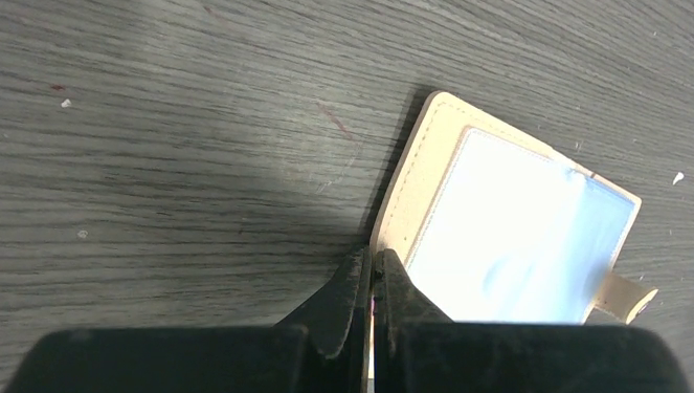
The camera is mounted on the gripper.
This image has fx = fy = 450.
nearer of the point at <82, 153> and the point at <492, 199> - the point at <82, 153>
nearer of the point at <390, 8> and the point at <466, 370> - the point at <466, 370>
nearer of the point at <186, 51> and the point at <415, 38> - the point at <186, 51>
the point at <298, 4> distance from lens - 117 mm
measured distance the point at <82, 153> to the point at <186, 51> - 33 mm
